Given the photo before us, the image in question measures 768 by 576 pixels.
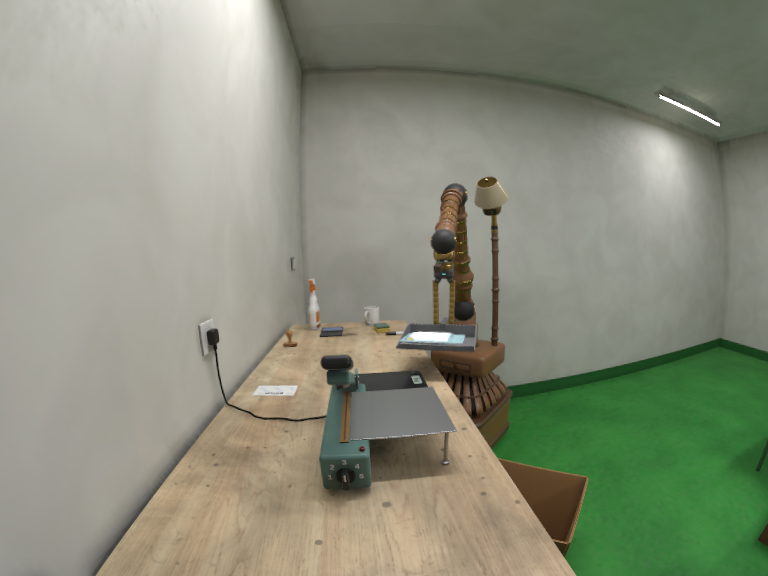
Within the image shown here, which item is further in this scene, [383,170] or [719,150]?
[719,150]

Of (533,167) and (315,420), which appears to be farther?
(533,167)

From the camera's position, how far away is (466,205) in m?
2.494

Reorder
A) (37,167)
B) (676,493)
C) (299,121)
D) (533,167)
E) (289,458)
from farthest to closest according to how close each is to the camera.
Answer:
(533,167), (299,121), (676,493), (289,458), (37,167)

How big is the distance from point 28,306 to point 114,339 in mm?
195

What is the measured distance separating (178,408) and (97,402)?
269 mm

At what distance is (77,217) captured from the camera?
1.129ft

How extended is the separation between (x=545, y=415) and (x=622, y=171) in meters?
2.391

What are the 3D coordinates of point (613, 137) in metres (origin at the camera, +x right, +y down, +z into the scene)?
(2.237, -1.467, 2.525)

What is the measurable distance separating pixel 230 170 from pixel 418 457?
1010mm

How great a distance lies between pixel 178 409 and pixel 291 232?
5.187ft

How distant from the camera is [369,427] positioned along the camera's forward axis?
0.585m

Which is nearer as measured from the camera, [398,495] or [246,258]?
[398,495]

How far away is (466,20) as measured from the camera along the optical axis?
1637 millimetres

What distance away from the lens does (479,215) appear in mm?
2510

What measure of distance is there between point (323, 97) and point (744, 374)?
5005 mm

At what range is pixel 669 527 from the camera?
0.905 meters

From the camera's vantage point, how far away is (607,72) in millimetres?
1970

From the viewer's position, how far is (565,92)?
96.24 inches

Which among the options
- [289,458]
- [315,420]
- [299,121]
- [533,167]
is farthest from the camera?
[533,167]

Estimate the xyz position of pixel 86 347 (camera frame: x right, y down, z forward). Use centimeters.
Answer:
(-44.5, 8.9, 36.0)

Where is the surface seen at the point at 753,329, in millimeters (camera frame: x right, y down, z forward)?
(4650, 522, 2363)

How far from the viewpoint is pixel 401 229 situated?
8.129ft
